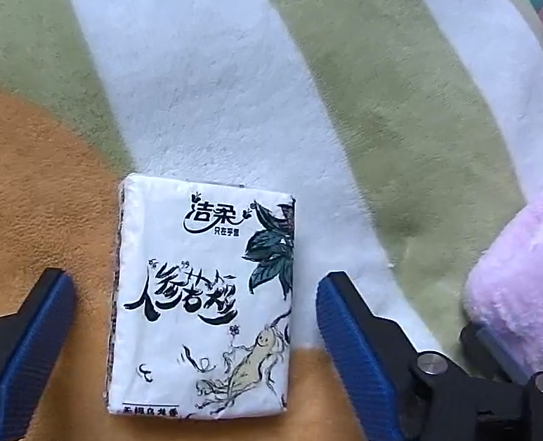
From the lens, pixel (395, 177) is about 15.0 centimeters away.
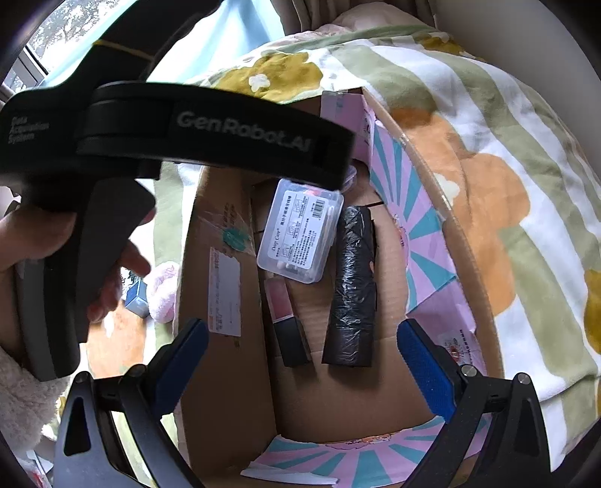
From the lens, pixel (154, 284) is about 23.4 centimeters away.
